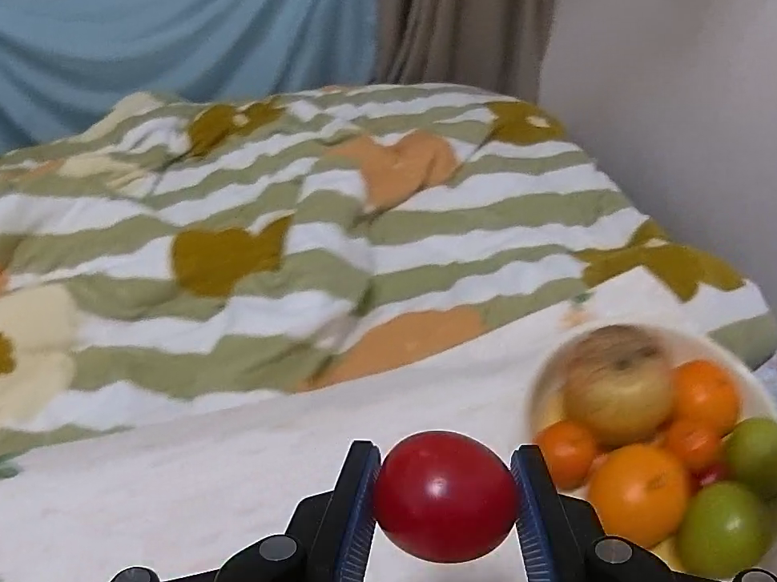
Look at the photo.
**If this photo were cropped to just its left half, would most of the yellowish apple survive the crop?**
No

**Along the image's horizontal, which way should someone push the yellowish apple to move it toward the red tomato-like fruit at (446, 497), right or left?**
Left

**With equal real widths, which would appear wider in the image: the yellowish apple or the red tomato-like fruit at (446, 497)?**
The red tomato-like fruit

